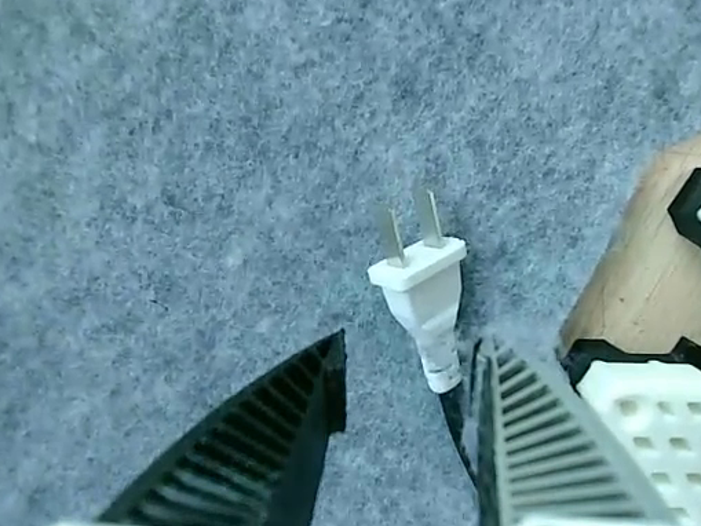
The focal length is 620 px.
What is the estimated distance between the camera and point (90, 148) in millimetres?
159

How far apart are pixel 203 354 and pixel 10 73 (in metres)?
0.084

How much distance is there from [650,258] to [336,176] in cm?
8.6

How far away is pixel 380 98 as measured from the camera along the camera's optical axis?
0.508 feet

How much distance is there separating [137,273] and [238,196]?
1.32 inches

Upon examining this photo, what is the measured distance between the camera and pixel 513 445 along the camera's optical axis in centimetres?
9.5

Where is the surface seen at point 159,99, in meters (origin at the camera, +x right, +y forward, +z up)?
(-0.047, 0.157, 0.040)

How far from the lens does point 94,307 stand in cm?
16.6

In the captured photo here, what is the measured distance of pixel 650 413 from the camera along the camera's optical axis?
0.489 feet

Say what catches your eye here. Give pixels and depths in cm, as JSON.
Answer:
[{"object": "two-prong plug", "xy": [417, 281], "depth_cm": 14.4}]

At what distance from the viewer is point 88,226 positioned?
0.163 m

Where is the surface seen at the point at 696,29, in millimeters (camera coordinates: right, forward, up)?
(85, 149, 57)

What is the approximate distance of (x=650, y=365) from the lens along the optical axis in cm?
15.8

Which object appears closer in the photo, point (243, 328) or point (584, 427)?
point (584, 427)

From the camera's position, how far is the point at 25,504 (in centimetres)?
17.6

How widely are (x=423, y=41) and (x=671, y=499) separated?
12.9 centimetres

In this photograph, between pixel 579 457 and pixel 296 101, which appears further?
pixel 296 101

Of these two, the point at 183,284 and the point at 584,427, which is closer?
the point at 584,427
